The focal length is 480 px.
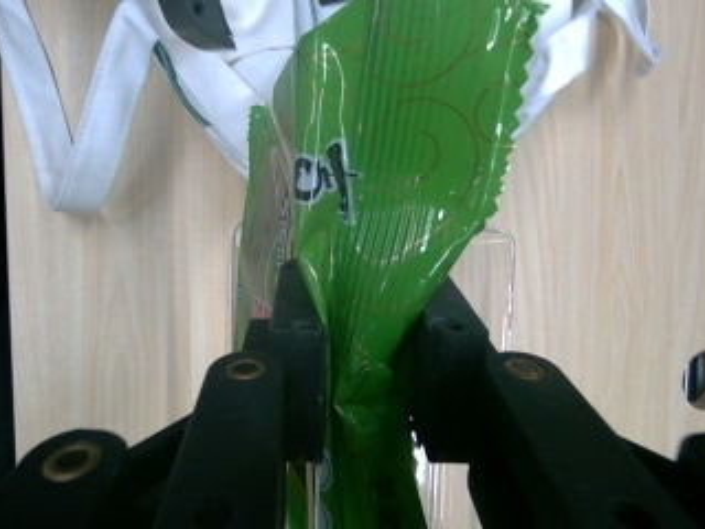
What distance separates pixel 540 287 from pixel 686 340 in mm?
139

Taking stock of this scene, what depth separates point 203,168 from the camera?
0.304 metres

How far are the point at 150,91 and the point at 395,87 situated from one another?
277mm

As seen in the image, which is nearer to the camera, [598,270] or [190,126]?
[190,126]

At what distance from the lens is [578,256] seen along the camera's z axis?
375 mm

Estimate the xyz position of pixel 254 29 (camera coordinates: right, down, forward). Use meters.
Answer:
(-0.062, -0.148, 0.296)

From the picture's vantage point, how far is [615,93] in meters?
0.377

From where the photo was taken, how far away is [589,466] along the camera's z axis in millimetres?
54

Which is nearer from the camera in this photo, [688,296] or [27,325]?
[27,325]

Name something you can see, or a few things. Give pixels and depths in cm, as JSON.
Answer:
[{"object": "packet", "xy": [391, 166], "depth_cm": 7.0}]

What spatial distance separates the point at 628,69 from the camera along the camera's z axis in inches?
14.93

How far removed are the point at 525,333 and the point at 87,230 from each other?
313mm

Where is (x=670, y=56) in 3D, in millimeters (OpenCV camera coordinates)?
(246, -162, 388)

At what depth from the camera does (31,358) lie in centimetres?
28.1

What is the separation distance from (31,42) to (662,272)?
474 mm

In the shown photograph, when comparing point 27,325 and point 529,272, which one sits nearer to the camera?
point 27,325

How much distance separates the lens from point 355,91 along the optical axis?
68mm

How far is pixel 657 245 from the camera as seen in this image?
392mm
